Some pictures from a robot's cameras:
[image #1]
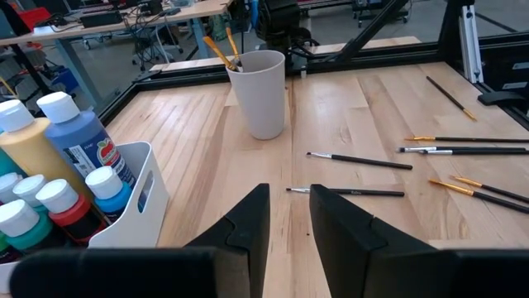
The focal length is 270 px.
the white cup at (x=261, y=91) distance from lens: 365mm.
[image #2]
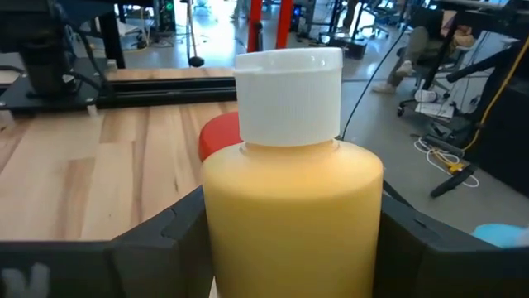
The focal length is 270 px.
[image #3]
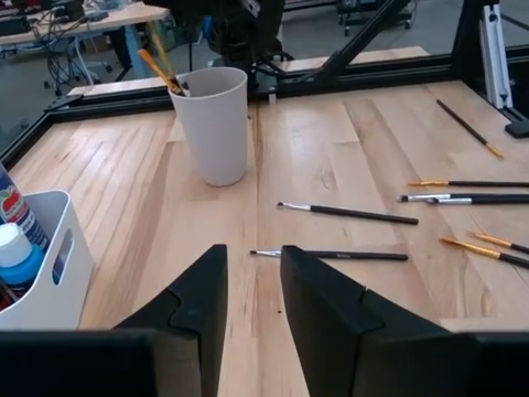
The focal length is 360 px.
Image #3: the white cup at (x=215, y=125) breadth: 69mm.
